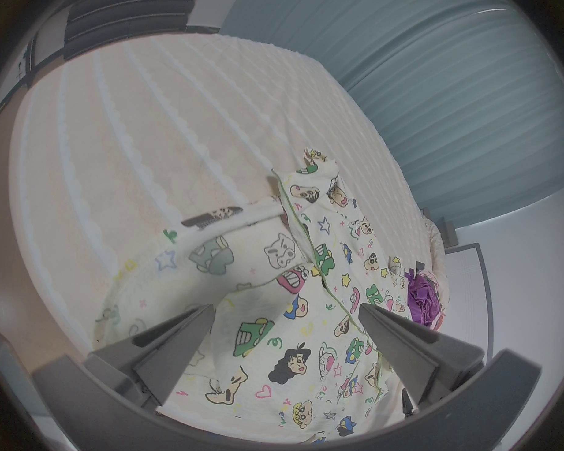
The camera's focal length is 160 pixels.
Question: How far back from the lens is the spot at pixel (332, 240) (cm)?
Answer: 26.0cm

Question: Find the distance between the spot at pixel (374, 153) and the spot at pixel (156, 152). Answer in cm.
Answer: 77.3cm

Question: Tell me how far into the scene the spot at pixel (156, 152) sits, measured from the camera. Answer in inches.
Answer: 5.8in

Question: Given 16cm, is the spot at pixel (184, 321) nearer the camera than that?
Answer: Yes

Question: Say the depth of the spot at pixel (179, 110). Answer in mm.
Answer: 176mm

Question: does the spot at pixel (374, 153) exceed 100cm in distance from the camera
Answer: No

